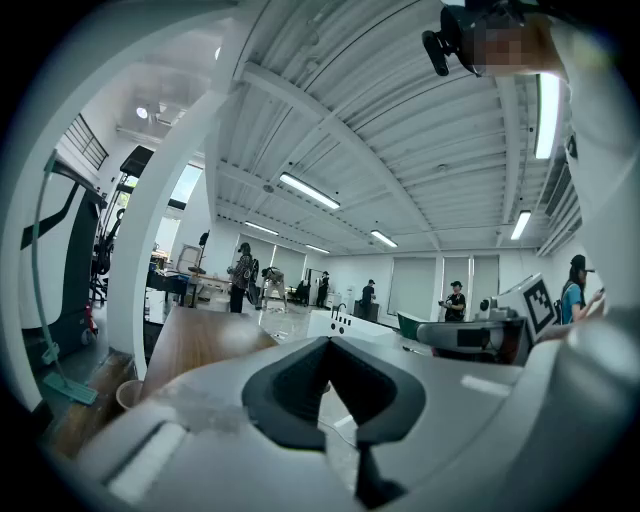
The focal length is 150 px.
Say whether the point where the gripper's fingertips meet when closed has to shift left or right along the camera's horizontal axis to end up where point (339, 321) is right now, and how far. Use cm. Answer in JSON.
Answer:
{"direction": "right", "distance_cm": 23.1}

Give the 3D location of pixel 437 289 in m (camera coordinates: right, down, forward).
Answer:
(3.319, 0.870, 3.840)

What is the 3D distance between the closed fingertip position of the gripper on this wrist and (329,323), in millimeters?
2636

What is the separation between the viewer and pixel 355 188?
2.61 m

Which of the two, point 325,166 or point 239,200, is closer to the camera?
point 325,166

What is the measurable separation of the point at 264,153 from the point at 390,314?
5489 mm

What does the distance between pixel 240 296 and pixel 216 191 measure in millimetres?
2727

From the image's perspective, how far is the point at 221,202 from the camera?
3.79 metres

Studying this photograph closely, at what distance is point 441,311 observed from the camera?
3602 millimetres

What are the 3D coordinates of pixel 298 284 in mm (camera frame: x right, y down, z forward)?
(-1000, 918, 5575)

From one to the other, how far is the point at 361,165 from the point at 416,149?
32.12 inches

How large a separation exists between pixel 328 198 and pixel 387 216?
5.325ft

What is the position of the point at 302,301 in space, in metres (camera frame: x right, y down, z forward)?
(-0.842, 1.541, 5.471)

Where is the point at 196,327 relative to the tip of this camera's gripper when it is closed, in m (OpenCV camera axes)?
(-0.724, 0.322, 0.540)

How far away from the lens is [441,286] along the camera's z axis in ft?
12.38

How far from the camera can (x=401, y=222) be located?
3.44 metres

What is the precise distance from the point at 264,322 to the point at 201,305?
1600 millimetres

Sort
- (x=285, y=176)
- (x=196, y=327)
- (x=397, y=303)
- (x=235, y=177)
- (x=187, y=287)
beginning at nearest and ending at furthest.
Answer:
(x=196, y=327) → (x=187, y=287) → (x=285, y=176) → (x=235, y=177) → (x=397, y=303)

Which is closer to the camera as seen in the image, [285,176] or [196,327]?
[196,327]

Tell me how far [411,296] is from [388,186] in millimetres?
3731

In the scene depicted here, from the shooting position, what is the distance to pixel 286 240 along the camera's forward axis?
5.37 meters

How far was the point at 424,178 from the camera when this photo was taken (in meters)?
1.90

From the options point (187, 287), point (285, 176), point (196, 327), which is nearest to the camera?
point (196, 327)

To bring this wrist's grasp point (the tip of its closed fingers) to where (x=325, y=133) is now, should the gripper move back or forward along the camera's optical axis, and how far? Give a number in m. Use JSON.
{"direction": "forward", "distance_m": 1.470}

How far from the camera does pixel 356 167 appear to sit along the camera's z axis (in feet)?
6.89

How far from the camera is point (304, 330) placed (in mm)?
3203

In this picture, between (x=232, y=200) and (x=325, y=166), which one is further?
(x=232, y=200)
